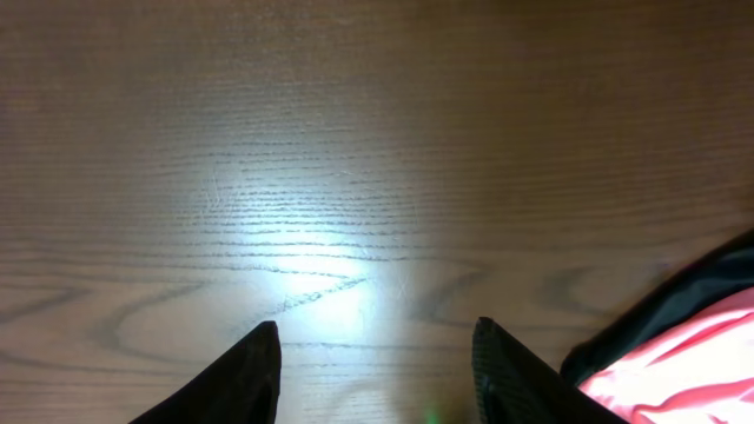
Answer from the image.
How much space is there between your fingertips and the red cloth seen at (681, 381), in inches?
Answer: about 13.5 inches
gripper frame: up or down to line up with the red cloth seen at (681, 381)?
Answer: down
